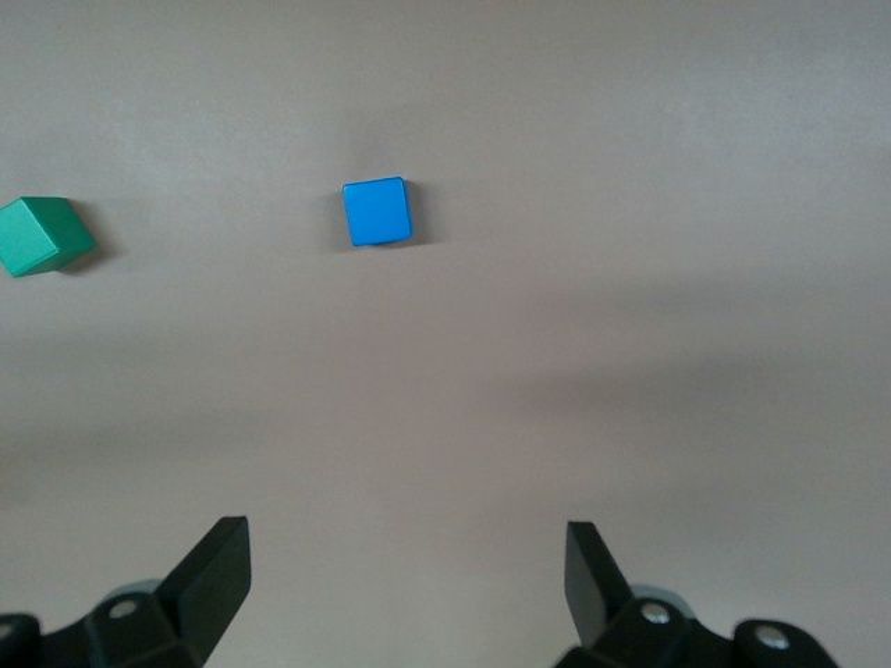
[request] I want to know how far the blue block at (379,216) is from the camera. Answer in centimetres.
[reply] 43.2
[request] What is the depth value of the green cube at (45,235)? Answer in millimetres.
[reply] 425
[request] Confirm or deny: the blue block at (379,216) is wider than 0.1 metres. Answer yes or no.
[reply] No
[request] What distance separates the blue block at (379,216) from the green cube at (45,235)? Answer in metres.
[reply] 0.267
